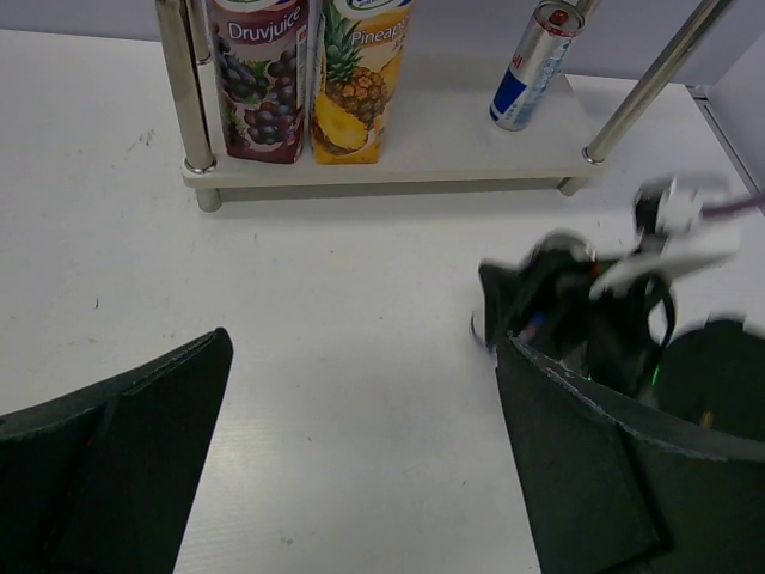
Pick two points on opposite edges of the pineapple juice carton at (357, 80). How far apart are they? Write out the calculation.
Actual size: about 6.9 cm
Opposite edges: (315, 75), (394, 85)
Size in pixels = sqrt((394 - 315)^2 + (85 - 75)^2) = 80 px
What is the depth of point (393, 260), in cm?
52.5
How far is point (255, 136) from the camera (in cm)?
43.7
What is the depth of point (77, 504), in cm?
7.6
